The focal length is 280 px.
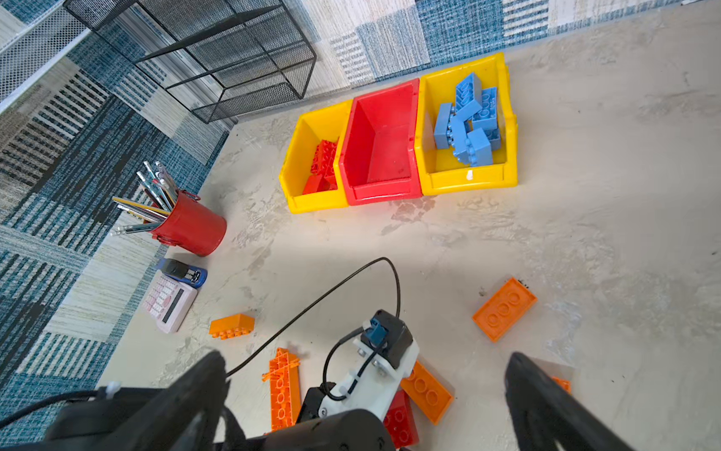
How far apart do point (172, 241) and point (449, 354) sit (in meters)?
0.538

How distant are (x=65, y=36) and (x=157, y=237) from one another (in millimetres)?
418

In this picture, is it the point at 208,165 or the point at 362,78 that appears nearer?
the point at 362,78

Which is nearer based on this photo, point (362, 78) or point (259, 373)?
point (259, 373)

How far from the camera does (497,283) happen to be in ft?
1.117

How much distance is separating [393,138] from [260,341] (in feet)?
1.291

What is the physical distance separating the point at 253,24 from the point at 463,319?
0.685 metres

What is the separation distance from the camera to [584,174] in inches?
13.81

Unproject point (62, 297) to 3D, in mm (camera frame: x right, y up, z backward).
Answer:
(-611, -137, -599)

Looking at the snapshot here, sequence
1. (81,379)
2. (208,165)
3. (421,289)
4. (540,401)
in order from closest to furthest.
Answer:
(540,401)
(421,289)
(81,379)
(208,165)

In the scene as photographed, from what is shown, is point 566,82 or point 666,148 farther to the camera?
point 566,82

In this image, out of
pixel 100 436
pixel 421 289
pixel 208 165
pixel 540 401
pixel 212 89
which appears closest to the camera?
pixel 540 401

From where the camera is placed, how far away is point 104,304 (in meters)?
0.656

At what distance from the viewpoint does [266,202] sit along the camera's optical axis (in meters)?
0.616

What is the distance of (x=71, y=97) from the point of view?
1.965ft

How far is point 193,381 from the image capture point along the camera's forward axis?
8.3 centimetres

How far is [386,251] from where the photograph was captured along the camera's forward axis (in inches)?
16.87

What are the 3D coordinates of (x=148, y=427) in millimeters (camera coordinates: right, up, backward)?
(-49, -43, -68)

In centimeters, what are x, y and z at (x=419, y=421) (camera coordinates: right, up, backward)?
(6.4, -19.8, -31.7)

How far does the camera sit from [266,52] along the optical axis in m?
0.644

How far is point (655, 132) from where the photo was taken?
33.5cm

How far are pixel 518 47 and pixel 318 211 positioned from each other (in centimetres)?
46.8

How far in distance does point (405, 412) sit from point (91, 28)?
2.772ft
